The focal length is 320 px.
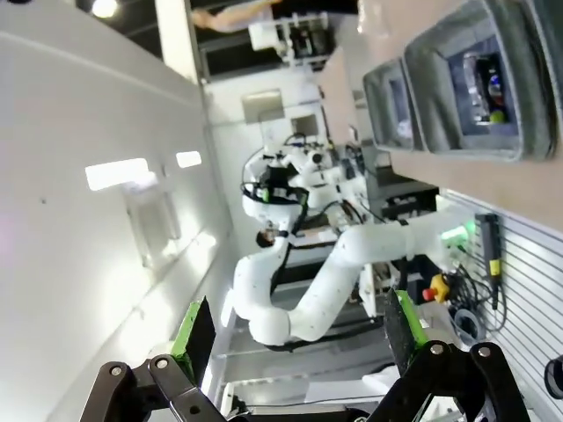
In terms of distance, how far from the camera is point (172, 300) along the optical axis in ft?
9.816

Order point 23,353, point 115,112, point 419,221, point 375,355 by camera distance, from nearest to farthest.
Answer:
point 419,221 < point 23,353 < point 115,112 < point 375,355

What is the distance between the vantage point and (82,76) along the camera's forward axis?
2.053 metres

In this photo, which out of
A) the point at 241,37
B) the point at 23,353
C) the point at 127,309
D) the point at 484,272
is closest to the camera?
the point at 484,272

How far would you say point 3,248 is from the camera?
1196mm

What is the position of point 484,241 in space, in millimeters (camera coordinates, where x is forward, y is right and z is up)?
(704, 515, -62)

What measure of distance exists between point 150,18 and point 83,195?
14.170 ft

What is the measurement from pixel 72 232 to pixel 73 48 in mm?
1449

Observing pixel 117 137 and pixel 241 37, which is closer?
pixel 117 137

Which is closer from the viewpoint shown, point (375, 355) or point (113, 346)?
point (113, 346)

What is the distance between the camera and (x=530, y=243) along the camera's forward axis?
0.557 m

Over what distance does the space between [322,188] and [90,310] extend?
171.6 cm

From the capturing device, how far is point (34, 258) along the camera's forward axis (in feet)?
4.636

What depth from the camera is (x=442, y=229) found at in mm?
857

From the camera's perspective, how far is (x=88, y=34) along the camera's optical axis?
6.905 ft

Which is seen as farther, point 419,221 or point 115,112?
point 115,112

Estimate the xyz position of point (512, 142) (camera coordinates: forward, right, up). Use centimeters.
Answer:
(39.4, 35.4, 11.3)

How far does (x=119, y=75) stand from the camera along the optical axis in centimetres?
265.1

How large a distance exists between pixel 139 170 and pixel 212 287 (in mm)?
1955

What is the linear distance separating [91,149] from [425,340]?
8.482 feet

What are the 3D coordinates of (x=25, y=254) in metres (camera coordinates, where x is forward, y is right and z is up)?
(1.354, -1.383, -0.204)

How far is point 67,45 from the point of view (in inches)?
71.78

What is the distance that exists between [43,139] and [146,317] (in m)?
1.620
